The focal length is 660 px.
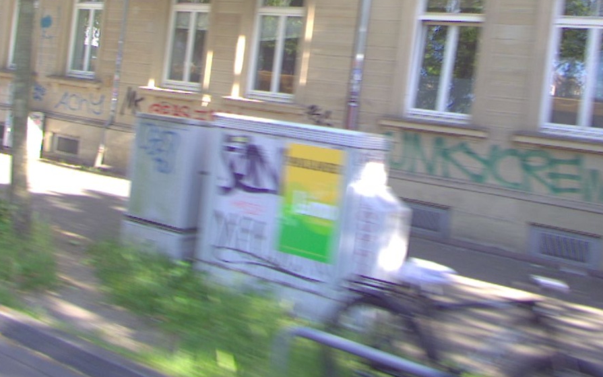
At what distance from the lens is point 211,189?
18.6 feet

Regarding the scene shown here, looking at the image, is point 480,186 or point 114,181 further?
point 114,181

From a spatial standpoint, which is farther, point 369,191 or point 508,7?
point 508,7

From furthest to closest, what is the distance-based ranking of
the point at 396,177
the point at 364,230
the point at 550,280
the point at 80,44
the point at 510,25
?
the point at 80,44 > the point at 396,177 > the point at 510,25 > the point at 550,280 > the point at 364,230

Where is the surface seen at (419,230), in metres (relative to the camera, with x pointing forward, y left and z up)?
(9.66, -1.71, -0.58)

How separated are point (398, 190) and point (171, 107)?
4.75 meters

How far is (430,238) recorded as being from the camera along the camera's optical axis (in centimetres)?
946

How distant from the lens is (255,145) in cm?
541

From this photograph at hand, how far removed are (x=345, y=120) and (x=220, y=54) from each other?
2.77m

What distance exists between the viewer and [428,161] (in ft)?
31.5

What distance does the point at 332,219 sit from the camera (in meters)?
5.05

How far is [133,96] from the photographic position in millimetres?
12748

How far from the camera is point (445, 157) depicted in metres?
9.44

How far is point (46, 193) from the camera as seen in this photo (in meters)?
10.1

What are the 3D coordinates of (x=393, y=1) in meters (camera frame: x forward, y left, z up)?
(9.83, -1.40, 2.72)

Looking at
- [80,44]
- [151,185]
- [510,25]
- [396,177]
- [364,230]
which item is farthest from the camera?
[80,44]

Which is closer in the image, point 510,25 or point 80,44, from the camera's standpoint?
point 510,25

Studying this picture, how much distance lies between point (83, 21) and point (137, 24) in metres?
2.42

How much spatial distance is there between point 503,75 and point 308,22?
3.27 m

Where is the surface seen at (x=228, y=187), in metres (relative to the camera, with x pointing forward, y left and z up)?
(5.56, 0.60, 0.02)

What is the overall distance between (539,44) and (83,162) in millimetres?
8997

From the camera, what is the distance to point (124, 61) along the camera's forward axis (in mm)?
12814

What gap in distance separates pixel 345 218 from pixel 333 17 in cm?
602
